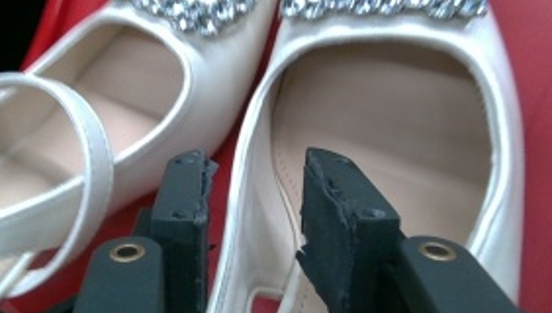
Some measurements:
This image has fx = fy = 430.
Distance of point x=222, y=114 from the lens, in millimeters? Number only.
150
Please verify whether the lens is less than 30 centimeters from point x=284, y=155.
yes
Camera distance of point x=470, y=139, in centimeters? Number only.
15
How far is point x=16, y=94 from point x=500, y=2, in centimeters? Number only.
17
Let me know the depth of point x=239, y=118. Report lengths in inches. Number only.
7
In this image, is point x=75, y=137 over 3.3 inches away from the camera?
yes
